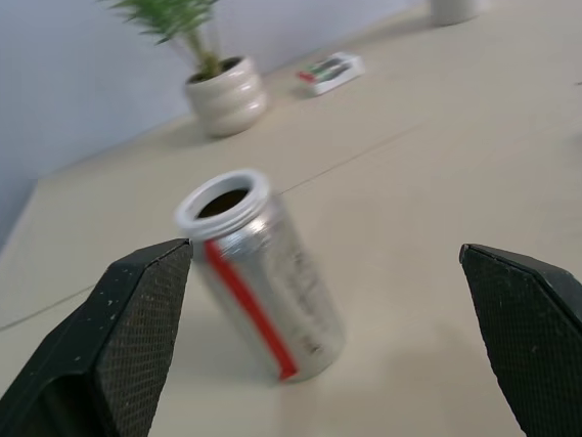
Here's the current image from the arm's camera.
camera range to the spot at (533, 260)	79 millimetres
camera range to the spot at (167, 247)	92 millimetres
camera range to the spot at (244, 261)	161 millimetres
